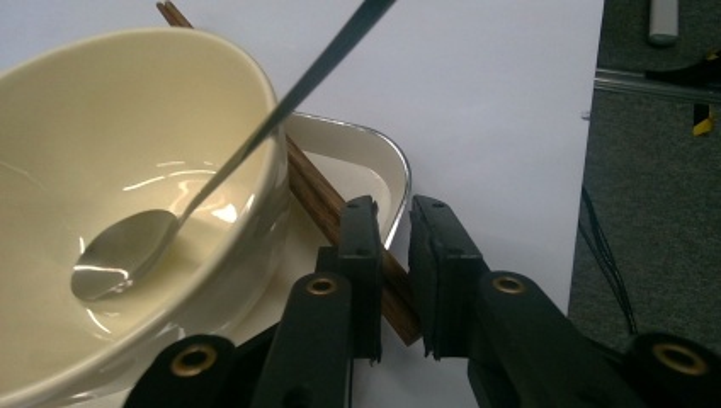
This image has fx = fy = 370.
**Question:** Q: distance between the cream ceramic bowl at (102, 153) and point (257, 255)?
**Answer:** Approx. 0.099 m.

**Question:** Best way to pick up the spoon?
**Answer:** Grip it by the handle.

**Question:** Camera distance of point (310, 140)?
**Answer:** Approx. 0.173 m.

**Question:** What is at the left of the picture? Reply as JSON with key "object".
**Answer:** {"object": "bowl"}

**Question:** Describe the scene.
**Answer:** A cream bowl with a metal spoon in it sits on a pale tray, with brown chopsticks lying beside it. The tray is on a white surface, and the black jaws of a gripper reach in from the bottom. Dark grey carpet and some cables are visible on the right.

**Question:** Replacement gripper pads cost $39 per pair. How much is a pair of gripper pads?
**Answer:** $39

